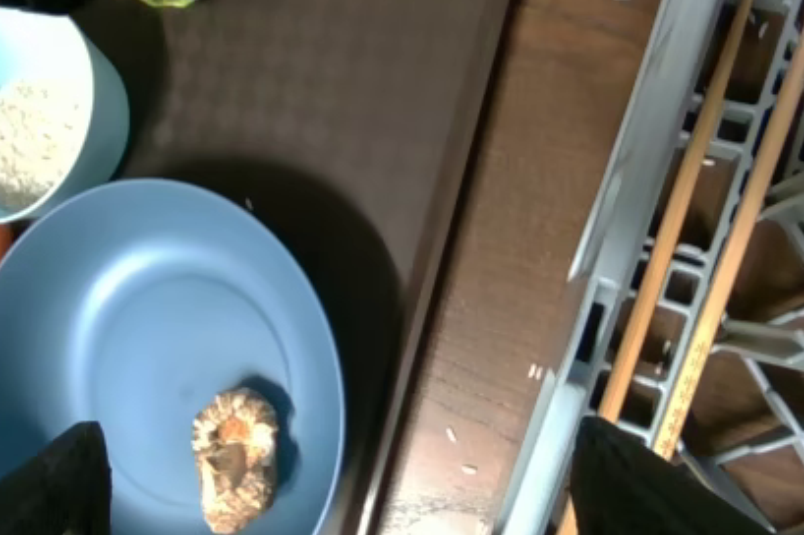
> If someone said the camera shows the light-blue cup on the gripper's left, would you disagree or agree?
agree
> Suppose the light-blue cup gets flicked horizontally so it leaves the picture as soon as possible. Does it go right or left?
left
